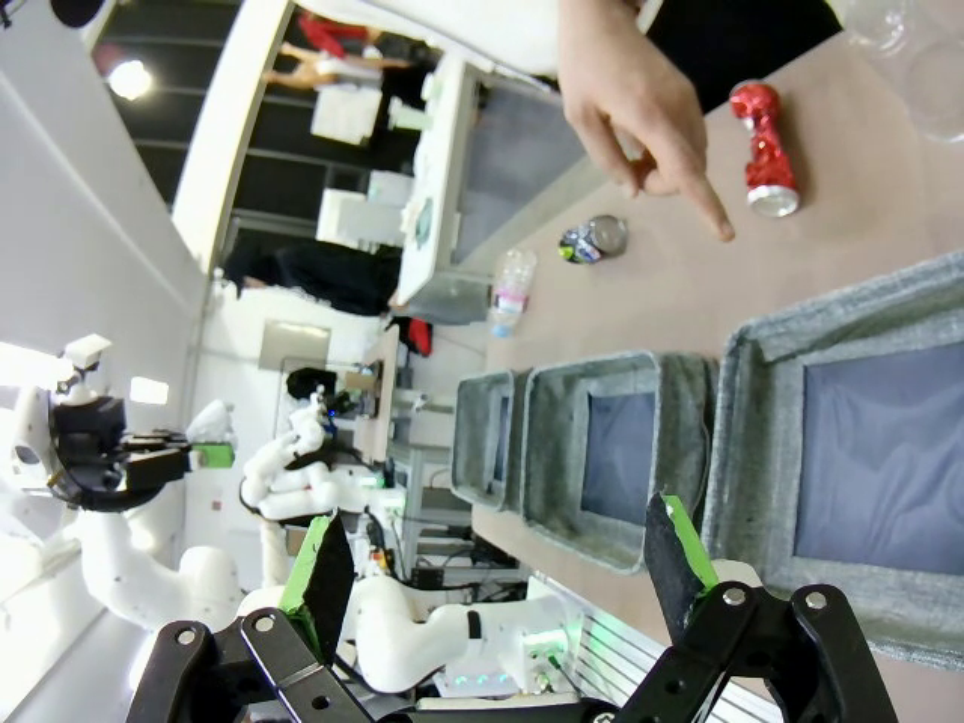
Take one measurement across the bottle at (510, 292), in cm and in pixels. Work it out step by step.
Actual size ~ 6.7 cm
Edge pixels: (492, 288), (527, 297)
Size in the image = sqrt((527 - 492)**2 + (297 - 288)**2) = 36 px
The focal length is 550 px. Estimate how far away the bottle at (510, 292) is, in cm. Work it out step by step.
Distance = focal length * actual size / size in the image = 550 * 6.7 / 36 = 102.4 cm
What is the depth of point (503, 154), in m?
4.230
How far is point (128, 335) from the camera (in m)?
3.372
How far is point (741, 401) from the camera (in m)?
0.417
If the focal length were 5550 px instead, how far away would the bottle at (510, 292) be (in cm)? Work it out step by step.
Distance = focal length * actual size / size in the image = 5550 * 6.7 / 36 = 1032.9 cm
